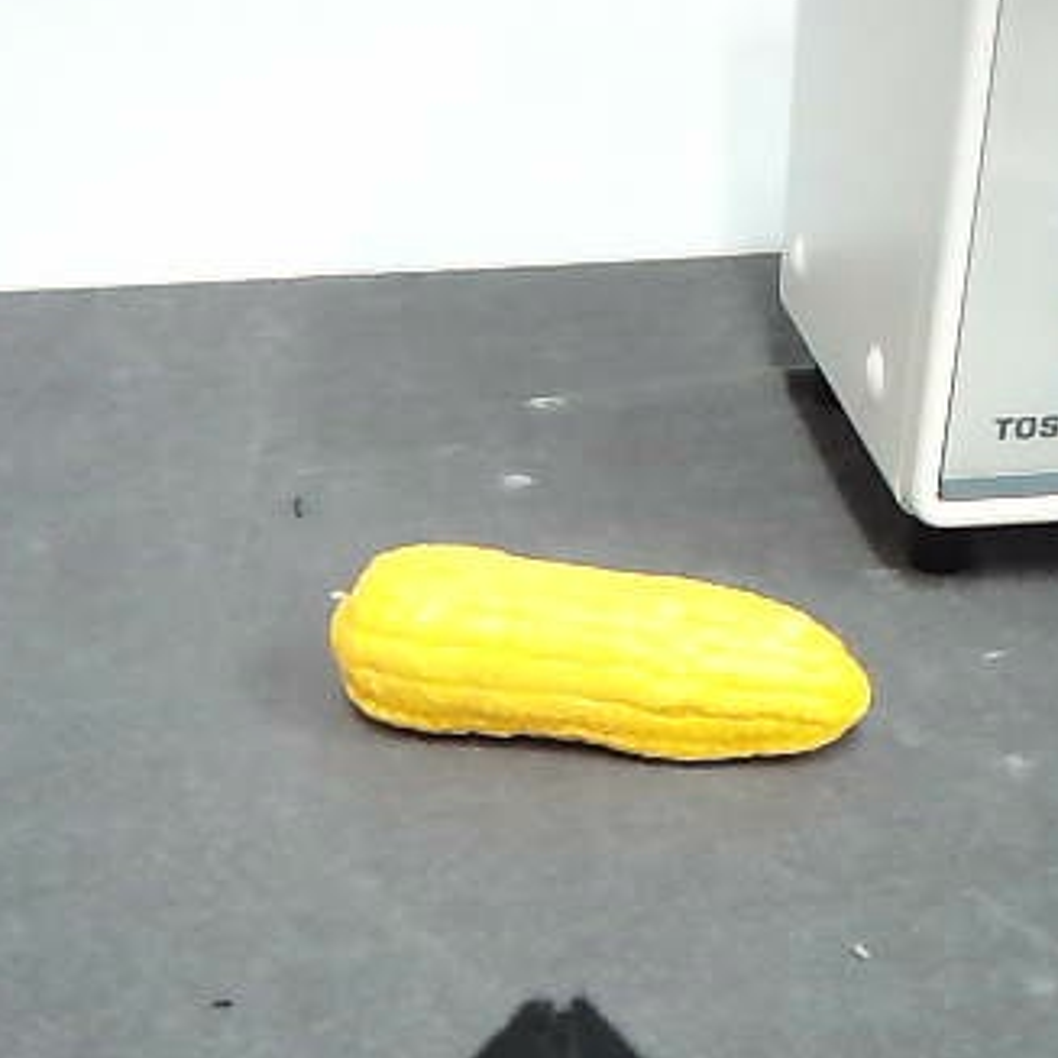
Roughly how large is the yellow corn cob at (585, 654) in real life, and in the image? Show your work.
Real size: about 13.4 cm
Endpoints: (331, 625), (868, 687)
Size in the image = sqrt((868 - 331)^2 + (687 - 625)^2) = 541 px
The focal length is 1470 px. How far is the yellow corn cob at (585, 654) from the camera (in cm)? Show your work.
Distance from the camera = focal length * real size / size in the image = 1470 * 13.4 / 541 = 36.4 cm
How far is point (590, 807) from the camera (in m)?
0.351
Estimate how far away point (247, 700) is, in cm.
39.6
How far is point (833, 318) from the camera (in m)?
0.498
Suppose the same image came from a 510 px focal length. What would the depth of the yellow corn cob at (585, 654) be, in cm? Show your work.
Distance from the camera = focal length * real size / size in the image = 510 * 13.4 / 541 = 12.6 cm
